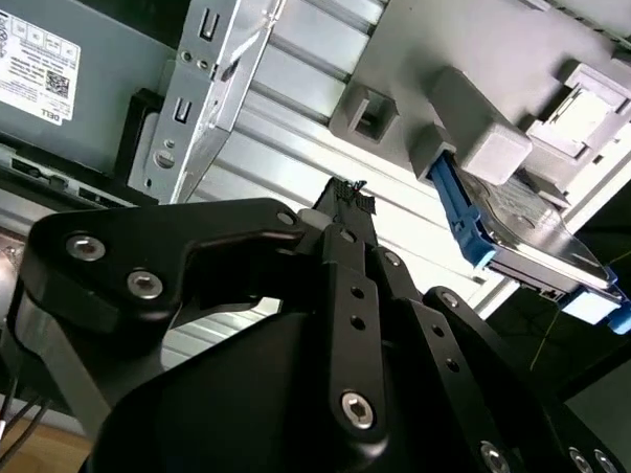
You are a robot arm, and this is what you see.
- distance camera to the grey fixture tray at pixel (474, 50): 310 mm
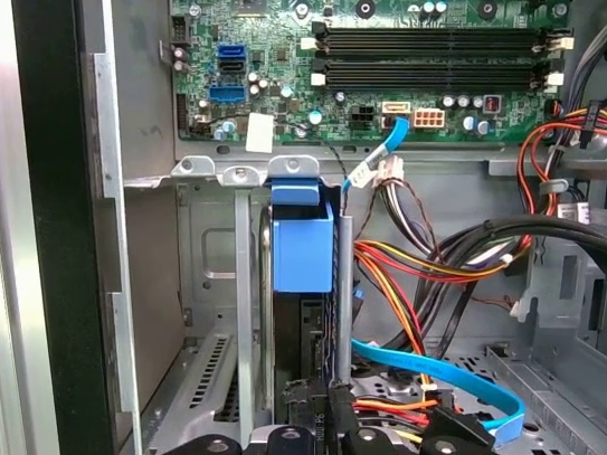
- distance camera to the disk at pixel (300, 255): 157 mm
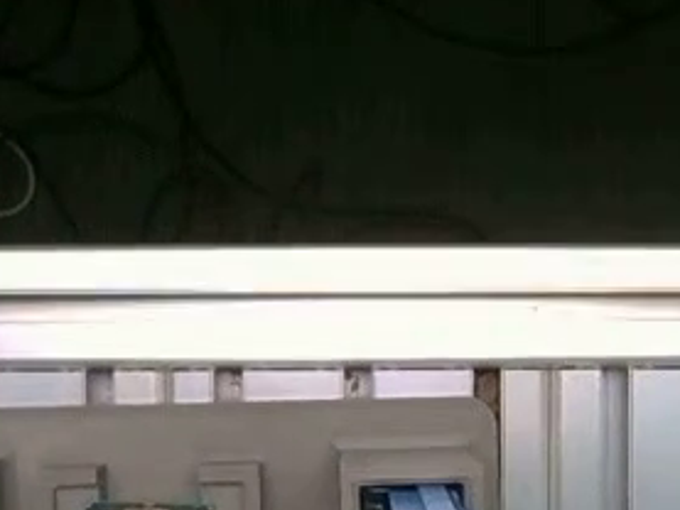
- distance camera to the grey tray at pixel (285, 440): 288 mm
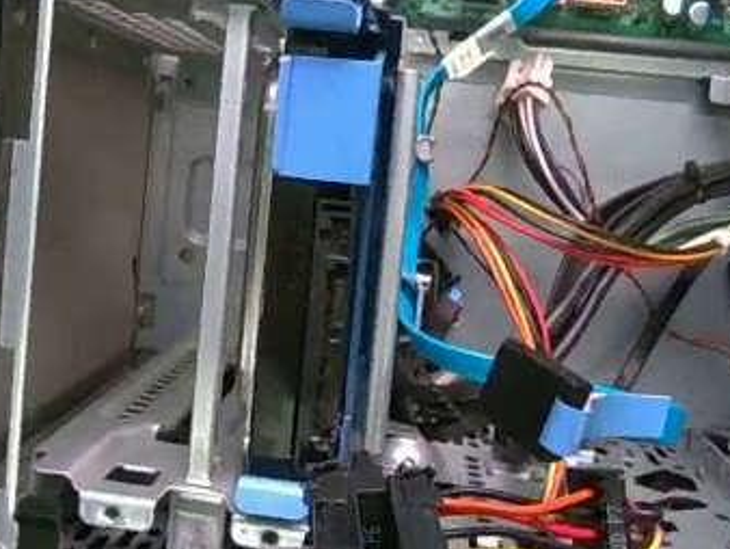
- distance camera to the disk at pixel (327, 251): 190 mm
